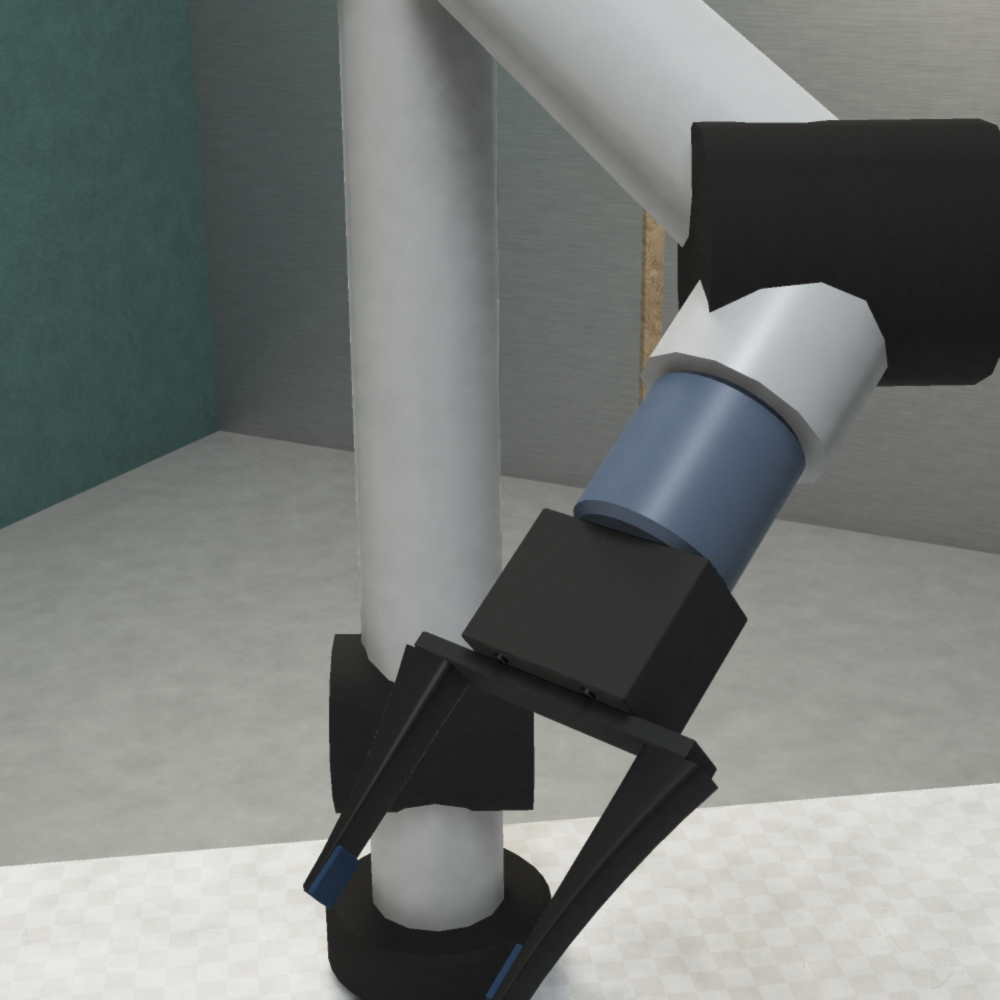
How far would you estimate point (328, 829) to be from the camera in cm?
218.0

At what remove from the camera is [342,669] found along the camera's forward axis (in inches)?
30.15

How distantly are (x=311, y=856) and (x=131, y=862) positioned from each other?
0.100 meters

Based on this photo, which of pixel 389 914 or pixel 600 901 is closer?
pixel 600 901

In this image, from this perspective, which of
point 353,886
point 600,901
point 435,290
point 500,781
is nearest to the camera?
point 600,901

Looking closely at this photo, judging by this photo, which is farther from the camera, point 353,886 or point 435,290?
point 353,886

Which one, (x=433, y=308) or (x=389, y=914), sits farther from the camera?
(x=389, y=914)

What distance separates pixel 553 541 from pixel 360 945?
36.1 cm

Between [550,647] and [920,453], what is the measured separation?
2.714 metres

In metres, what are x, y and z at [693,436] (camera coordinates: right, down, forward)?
(0.057, -0.019, 0.491)

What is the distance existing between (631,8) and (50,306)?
9.420 ft

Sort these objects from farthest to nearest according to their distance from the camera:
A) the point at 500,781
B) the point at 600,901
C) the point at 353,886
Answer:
the point at 353,886 → the point at 500,781 → the point at 600,901

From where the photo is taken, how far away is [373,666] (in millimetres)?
767

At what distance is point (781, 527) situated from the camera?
10.541ft

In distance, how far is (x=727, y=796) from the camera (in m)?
2.250

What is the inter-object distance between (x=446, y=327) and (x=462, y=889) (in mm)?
274

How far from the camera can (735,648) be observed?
269.5cm

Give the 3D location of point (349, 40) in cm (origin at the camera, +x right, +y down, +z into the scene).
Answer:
(-6.2, -19.1, 68.6)

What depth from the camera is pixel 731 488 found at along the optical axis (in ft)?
1.601

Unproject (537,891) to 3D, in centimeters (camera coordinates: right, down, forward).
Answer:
(1.9, 19.6, 83.0)

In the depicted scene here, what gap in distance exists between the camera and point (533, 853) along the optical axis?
928 millimetres

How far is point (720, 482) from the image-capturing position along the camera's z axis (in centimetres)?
48.7

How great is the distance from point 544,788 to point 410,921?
1492mm
